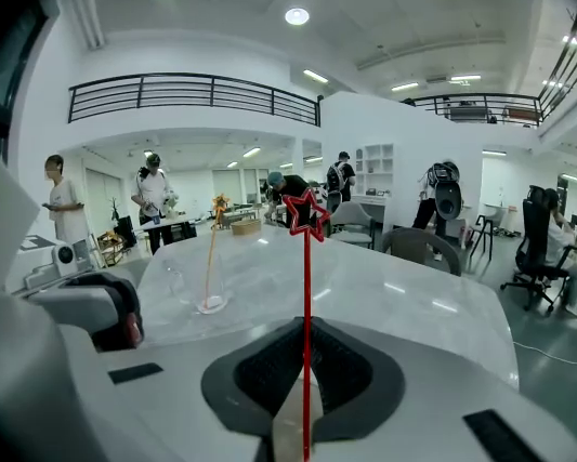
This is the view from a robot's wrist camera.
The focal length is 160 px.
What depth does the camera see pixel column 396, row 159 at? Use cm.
Approx. 279.4 cm.
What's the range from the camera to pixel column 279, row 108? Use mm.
Approx. 3561 mm.
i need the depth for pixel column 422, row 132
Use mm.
Approx. 2292 mm.
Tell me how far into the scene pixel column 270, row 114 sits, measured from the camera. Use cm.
Approx. 342.8 cm.
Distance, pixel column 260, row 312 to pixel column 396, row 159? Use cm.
Approx. 374.1 cm.
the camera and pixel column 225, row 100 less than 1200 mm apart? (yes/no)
No.
